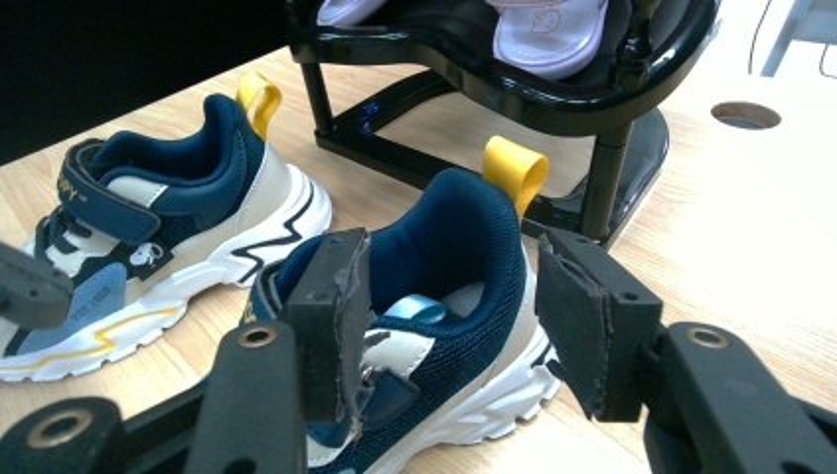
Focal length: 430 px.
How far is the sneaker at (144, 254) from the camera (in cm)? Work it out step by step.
Real span: about 10.9 cm
Endpoints: (81, 145), (180, 315)
Apparent span = sqrt((180 - 81)^2 + (315 - 145)^2) = 197 px
Depth = focal length * real span / apparent span = 430 * 10.9 / 197 = 23.8 cm
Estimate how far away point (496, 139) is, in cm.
15.7
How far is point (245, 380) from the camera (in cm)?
5.9
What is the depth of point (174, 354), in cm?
24.1
